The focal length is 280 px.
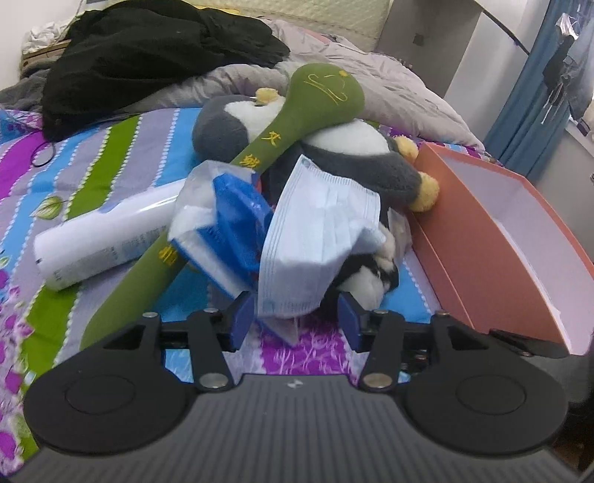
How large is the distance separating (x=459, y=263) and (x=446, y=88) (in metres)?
1.88

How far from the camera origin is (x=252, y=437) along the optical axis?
42mm

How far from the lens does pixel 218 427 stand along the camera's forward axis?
4.4cm

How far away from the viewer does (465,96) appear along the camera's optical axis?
1594 millimetres

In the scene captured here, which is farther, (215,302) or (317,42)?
(317,42)

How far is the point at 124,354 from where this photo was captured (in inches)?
2.44

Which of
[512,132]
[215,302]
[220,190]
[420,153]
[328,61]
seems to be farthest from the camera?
[512,132]

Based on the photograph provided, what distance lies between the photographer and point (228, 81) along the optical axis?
1.446ft

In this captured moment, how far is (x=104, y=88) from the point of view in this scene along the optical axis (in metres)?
0.33

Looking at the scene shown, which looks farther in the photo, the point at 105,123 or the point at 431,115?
the point at 431,115

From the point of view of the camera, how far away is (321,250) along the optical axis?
0.19 metres

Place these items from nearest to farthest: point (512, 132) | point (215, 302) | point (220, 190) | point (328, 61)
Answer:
point (220, 190) < point (215, 302) < point (328, 61) < point (512, 132)

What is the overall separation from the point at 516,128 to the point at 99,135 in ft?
8.65

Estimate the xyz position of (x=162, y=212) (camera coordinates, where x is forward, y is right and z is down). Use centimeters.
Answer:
(23.7, -12.4, -2.0)

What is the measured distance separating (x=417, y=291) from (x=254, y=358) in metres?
0.21

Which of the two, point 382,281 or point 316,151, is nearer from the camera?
point 382,281

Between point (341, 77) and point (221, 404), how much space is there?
1.206ft

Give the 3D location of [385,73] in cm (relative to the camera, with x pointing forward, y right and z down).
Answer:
(97.9, 37.2, -67.1)

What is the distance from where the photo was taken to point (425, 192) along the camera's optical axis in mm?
307

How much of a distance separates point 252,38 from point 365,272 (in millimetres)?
775

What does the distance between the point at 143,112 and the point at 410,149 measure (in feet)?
1.48

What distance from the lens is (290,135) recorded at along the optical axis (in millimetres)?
282

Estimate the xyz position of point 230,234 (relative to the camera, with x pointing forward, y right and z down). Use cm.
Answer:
(18.4, -4.4, 0.1)
